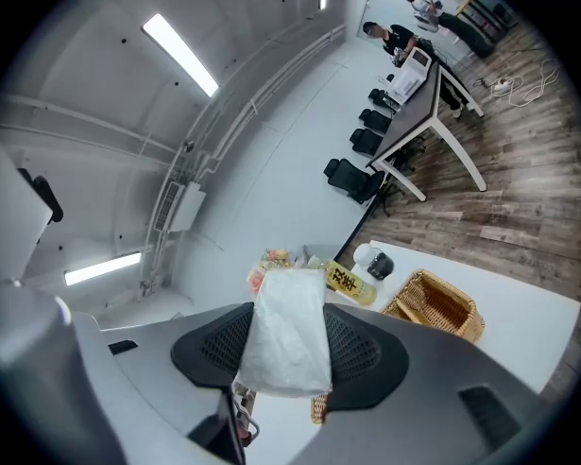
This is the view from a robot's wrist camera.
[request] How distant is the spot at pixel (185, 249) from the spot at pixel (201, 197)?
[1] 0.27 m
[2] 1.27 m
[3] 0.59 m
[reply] [2] 1.27 m
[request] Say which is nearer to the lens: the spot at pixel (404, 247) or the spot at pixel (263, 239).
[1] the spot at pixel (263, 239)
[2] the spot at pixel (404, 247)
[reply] [2] the spot at pixel (404, 247)
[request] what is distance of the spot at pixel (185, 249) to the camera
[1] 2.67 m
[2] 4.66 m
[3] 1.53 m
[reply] [1] 2.67 m
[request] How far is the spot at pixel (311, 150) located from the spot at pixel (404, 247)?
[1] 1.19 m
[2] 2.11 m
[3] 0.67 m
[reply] [2] 2.11 m
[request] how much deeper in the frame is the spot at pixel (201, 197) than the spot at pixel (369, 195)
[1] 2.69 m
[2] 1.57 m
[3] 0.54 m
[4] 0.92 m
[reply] [3] 0.54 m
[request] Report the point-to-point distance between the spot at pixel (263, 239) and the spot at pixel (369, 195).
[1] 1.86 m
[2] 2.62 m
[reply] [1] 1.86 m
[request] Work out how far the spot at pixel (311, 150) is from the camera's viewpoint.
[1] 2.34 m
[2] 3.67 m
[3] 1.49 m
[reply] [1] 2.34 m
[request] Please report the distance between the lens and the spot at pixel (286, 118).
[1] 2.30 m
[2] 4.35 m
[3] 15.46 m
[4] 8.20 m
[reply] [1] 2.30 m
